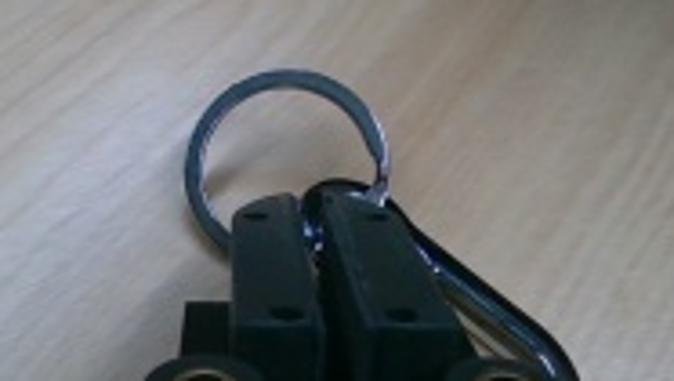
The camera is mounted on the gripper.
The silver carabiner seen at (x=501, y=328) lies at roughly 11.2 cm from the camera.
Of the pair the spot at pixel (x=77, y=288) and the spot at pixel (x=603, y=252), the one farther out is the spot at pixel (x=603, y=252).
The spot at pixel (x=331, y=99) has a depth from the camera of 13.2 cm.
The camera depth at the spot at pixel (x=418, y=56) is 14.4 cm.
From the lens, the spot at pixel (x=175, y=263) is about 11.3 cm away.
Looking through the camera, the spot at pixel (x=280, y=197) is about 10.0 cm away.
